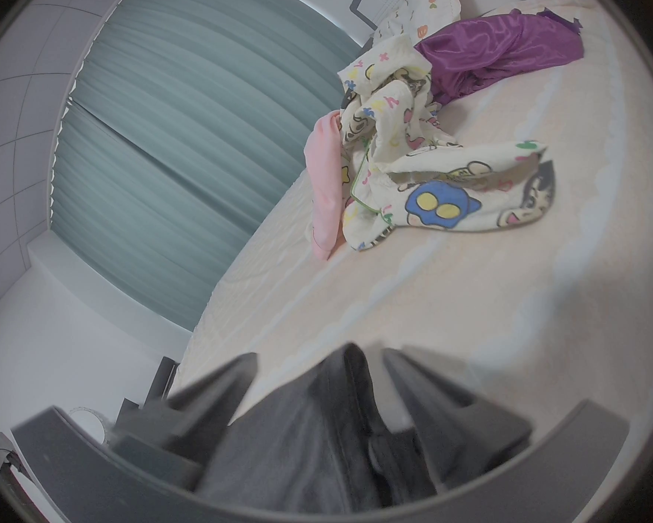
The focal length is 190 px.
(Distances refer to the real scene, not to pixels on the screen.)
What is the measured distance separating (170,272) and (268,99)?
180.8cm

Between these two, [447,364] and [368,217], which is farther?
[368,217]

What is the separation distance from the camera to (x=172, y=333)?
73.29 inches

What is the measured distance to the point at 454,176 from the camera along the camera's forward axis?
0.319 ft

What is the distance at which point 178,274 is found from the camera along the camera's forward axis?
161.9cm

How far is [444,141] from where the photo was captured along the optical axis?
131 millimetres

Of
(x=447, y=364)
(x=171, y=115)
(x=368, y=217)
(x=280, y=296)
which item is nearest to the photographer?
(x=447, y=364)

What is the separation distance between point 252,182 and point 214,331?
1.146 metres

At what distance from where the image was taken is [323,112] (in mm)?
1116

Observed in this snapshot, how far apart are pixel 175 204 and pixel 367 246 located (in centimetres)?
174.4

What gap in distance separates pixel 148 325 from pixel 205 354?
2184 millimetres

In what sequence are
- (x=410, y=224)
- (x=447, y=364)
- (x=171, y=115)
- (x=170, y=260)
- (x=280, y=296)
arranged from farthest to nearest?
(x=170, y=260)
(x=171, y=115)
(x=280, y=296)
(x=410, y=224)
(x=447, y=364)

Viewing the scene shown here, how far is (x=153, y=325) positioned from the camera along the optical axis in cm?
172.1

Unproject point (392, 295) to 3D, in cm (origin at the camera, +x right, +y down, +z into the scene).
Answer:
(4.5, 2.3, 12.7)

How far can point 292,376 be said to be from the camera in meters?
0.156

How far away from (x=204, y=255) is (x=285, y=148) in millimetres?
1177

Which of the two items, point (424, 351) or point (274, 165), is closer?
point (424, 351)

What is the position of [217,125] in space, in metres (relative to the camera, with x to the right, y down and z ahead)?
(-0.750, -0.953, 1.035)

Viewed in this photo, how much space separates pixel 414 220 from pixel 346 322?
90 mm

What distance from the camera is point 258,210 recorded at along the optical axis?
4.687 feet

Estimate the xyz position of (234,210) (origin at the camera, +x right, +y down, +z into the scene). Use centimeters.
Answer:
(-72.9, -40.6, 139.2)

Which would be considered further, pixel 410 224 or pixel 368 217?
pixel 368 217

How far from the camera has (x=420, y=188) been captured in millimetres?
119
